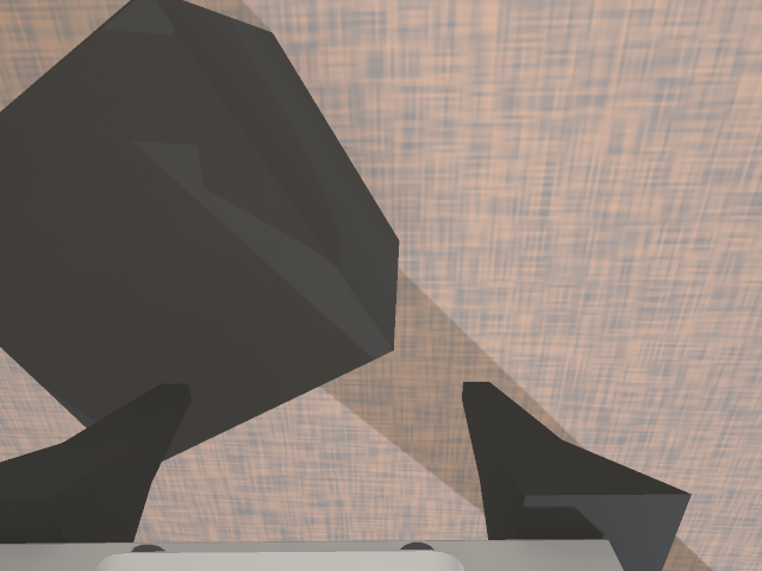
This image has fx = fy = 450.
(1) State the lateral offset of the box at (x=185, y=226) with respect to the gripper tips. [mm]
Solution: 32 mm left
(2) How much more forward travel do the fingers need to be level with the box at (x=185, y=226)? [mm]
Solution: around 13 mm
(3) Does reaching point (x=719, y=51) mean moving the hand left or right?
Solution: right
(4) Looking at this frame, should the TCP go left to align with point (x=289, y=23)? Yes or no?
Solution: yes
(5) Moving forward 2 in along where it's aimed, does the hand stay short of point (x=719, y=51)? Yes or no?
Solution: yes
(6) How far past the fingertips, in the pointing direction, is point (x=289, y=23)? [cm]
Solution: around 10.1 cm
